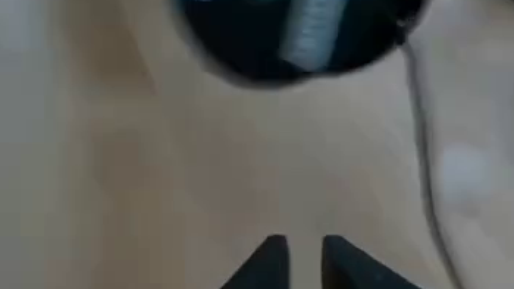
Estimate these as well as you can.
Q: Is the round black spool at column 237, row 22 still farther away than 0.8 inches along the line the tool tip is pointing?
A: Yep
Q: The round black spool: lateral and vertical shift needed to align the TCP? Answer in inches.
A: Left 0.6 inches, up 1.9 inches
